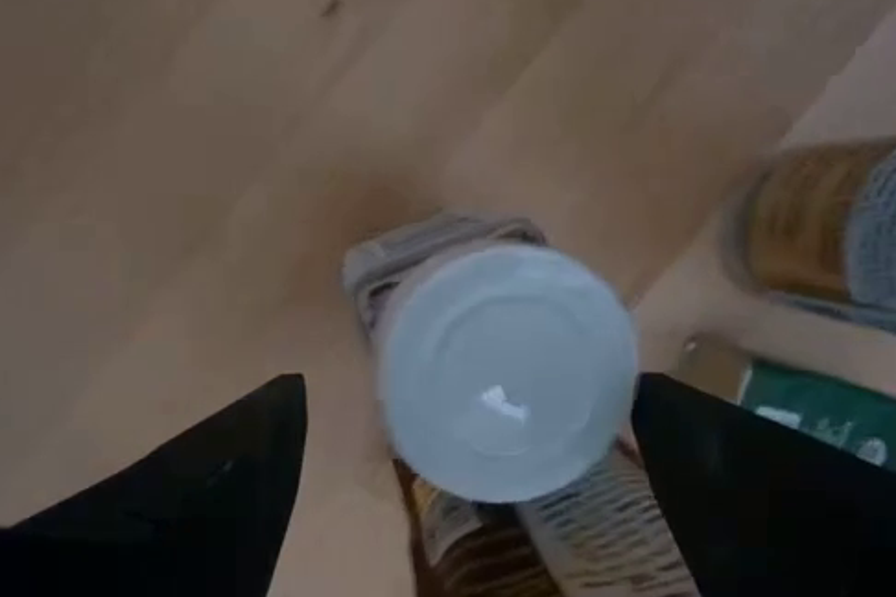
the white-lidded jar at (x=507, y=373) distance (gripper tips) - 1 cm.
